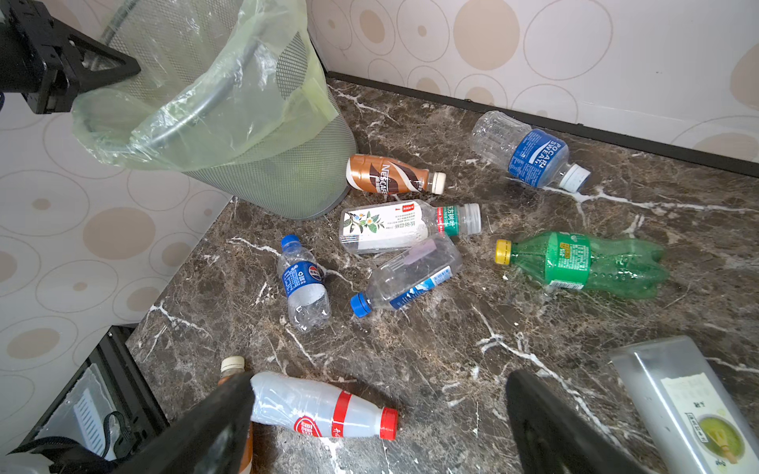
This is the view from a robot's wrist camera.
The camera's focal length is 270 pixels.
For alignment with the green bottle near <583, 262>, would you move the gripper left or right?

right

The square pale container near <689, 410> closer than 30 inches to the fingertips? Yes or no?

yes

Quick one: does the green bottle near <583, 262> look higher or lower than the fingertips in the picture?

higher

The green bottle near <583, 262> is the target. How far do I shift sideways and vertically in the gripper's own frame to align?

right 8.8 inches, down 2.6 inches

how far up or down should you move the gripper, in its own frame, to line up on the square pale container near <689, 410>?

down 5.6 inches

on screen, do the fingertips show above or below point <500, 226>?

below

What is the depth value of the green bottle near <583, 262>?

about 11.3 inches

